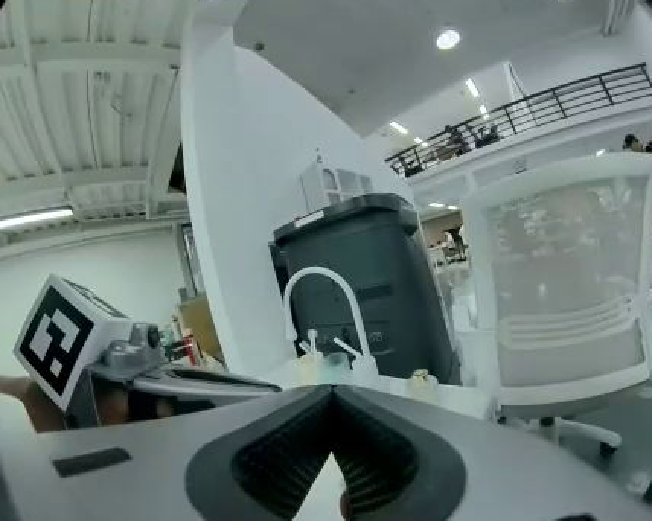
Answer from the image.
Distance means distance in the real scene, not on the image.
The estimated distance from the spot at pixel (293, 162) to the spot at pixel (486, 99) is seventeen feet.
Of the pair the spot at pixel (389, 131) and the spot at pixel (227, 89), the one farther out is the spot at pixel (389, 131).
The spot at pixel (343, 76) is at a depth of fourteen feet.
The spot at pixel (486, 99) lies at roughly thirteen feet from the camera.
